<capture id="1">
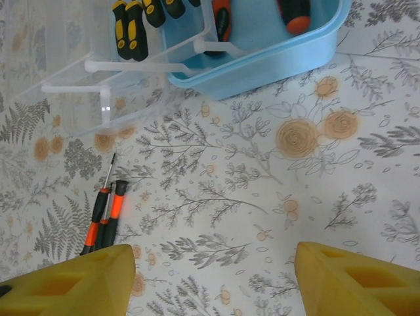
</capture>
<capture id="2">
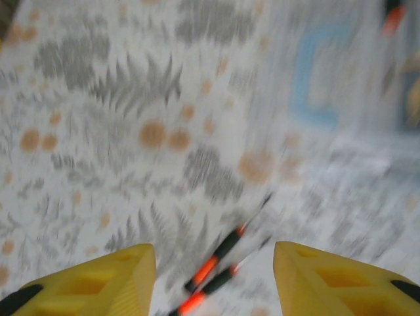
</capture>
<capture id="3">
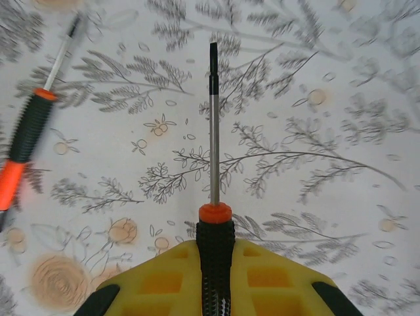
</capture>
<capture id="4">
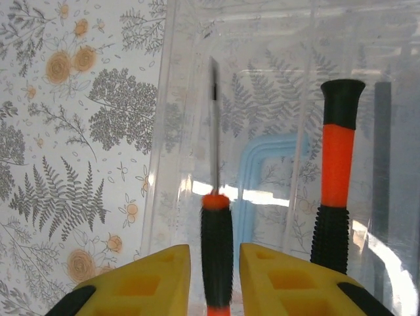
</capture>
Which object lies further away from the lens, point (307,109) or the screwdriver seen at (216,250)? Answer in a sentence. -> Depth comparison of point (307,109) and the screwdriver seen at (216,250): the farther is point (307,109).
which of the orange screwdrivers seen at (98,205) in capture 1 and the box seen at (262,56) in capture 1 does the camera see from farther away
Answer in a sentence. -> When the orange screwdrivers seen at (98,205) in capture 1 and the box seen at (262,56) in capture 1 are compared by camera distance, the farther is the orange screwdrivers.
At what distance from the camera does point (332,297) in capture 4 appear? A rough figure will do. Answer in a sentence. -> The depth of point (332,297) in capture 4 is 0.06 meters.
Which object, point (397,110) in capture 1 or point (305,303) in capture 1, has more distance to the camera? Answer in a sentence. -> Given point (397,110) in capture 1 and point (305,303) in capture 1, the farther one from the lens is point (397,110) in capture 1.
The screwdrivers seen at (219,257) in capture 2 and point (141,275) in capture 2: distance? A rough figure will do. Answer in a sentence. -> The 3D distance between the screwdrivers seen at (219,257) in capture 2 and point (141,275) in capture 2 comes to 0.22 meters.
